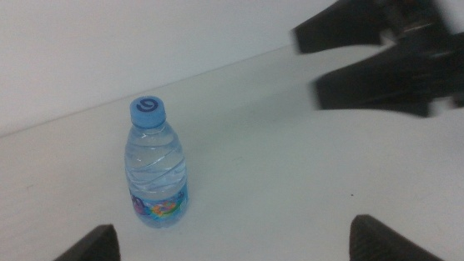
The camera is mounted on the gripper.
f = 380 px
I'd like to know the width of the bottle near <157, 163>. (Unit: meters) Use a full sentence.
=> To fit around the bottle near <157, 163>, the fingers should spread 0.062 m.
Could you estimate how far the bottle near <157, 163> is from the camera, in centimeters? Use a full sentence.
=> From the viewpoint of this photo, the bottle near <157, 163> is 37.9 cm away.
